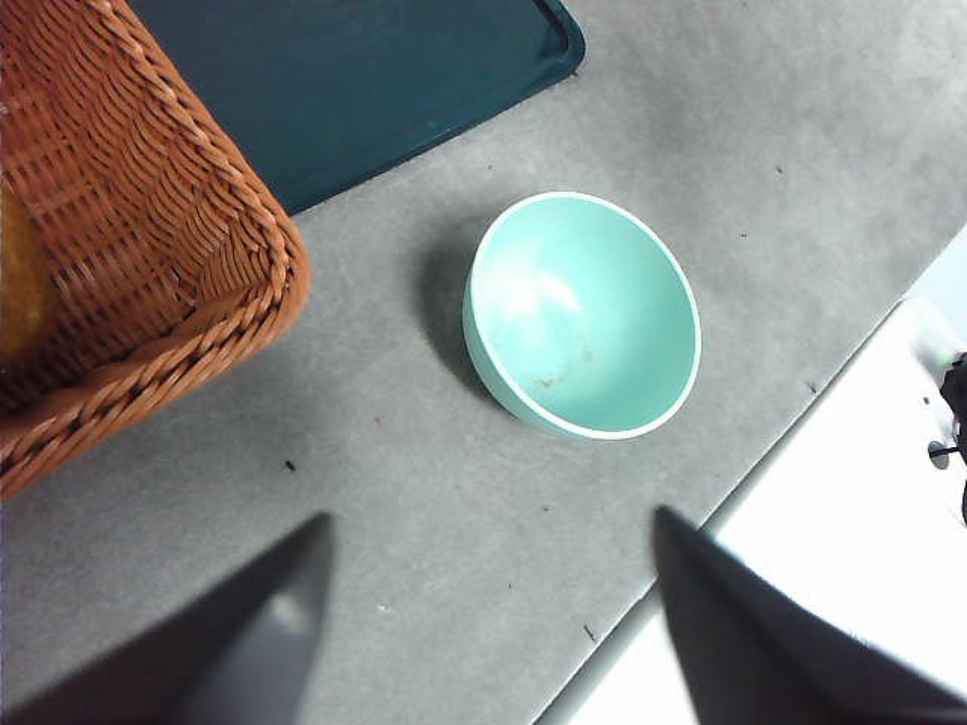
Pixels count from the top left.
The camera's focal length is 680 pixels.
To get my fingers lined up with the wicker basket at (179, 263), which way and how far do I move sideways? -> It's 132 mm to the left.
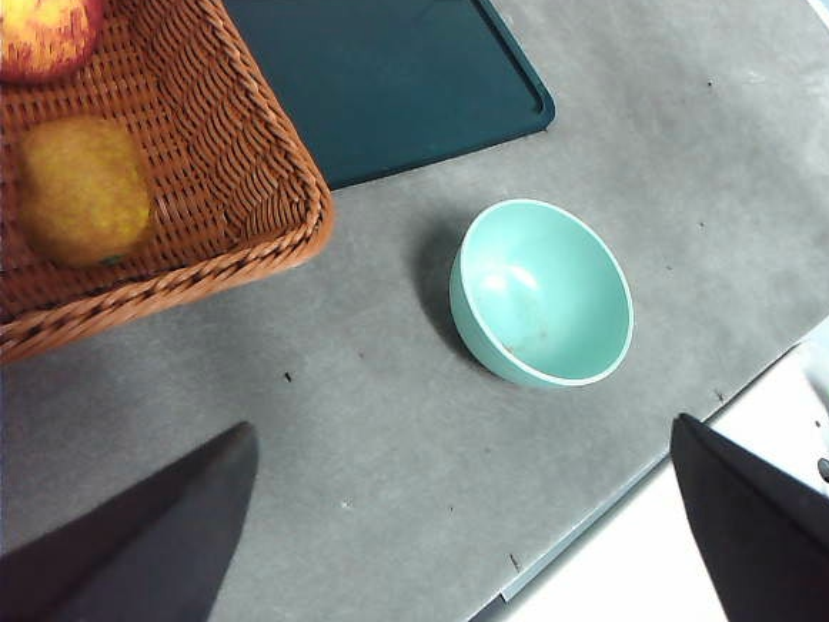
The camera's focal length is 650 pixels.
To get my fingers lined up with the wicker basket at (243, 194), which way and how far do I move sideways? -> It's 122 mm to the left.
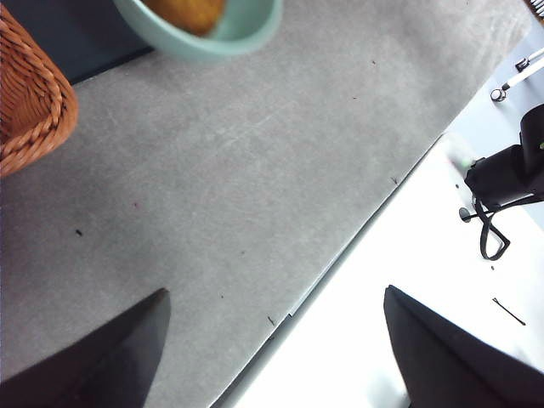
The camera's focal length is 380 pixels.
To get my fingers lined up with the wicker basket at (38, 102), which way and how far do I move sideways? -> It's 147 mm to the left.
